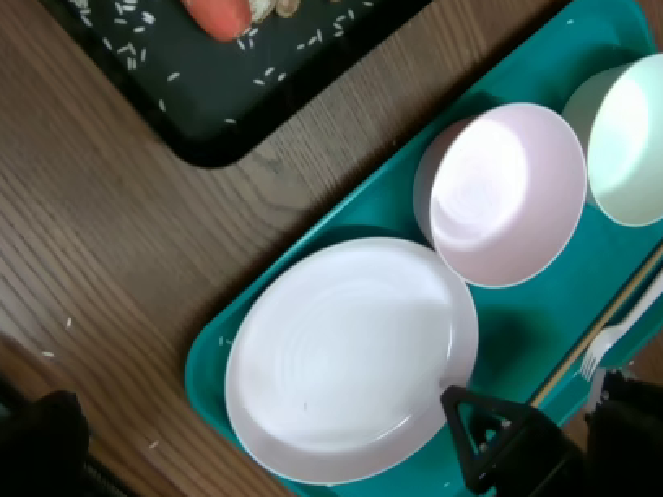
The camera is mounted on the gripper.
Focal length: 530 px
Question: Which side should I shove the pale pink bowl at <501, 174> from, right or left, so it slides out of the frame across the closer side edge?
Answer: Left.

Question: Relative to the pale pink bowl at <501, 174>, is the camera's pointing error a rightward one?
Answer: No.

